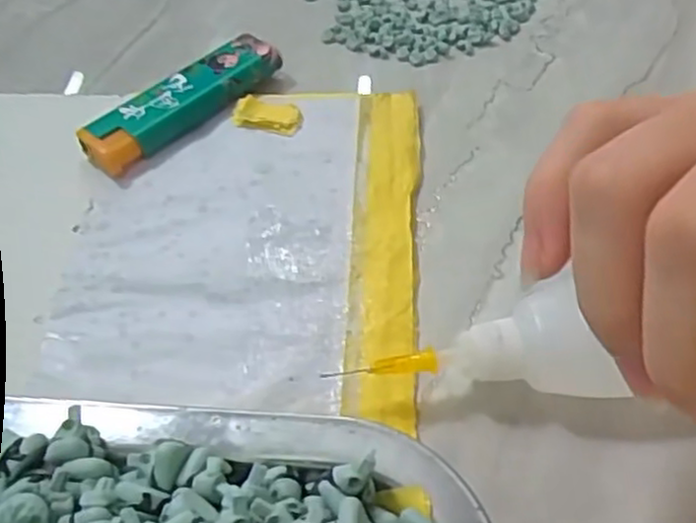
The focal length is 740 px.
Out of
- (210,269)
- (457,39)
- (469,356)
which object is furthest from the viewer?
(457,39)

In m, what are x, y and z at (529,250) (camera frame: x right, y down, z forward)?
(0.037, -0.002, 0.151)

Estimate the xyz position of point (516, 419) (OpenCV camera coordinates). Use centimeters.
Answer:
(4.6, 4.3, 20.1)

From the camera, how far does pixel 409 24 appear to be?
30.2cm

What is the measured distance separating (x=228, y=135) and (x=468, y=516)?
157 millimetres

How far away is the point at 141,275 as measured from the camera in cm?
22.8

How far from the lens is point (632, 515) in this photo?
0.184 m

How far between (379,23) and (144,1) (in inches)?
4.08

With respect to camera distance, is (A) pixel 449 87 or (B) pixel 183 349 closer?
(B) pixel 183 349

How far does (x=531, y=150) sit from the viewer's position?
25.9cm

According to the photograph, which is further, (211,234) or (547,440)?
(211,234)

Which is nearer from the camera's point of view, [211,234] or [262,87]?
[211,234]

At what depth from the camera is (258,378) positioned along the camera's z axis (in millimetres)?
206

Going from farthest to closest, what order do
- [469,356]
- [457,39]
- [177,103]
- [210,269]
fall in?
[457,39] → [177,103] → [210,269] → [469,356]

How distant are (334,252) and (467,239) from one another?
4.4cm

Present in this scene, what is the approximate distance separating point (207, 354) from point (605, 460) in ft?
0.370

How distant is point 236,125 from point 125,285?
74 millimetres

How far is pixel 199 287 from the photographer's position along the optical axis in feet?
0.737

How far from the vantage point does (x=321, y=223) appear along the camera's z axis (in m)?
0.239

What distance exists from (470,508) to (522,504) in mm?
25

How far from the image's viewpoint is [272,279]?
22.7 centimetres

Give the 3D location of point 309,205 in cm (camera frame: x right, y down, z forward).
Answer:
(-1.3, -1.8, 24.4)

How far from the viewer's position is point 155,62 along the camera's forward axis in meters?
0.301
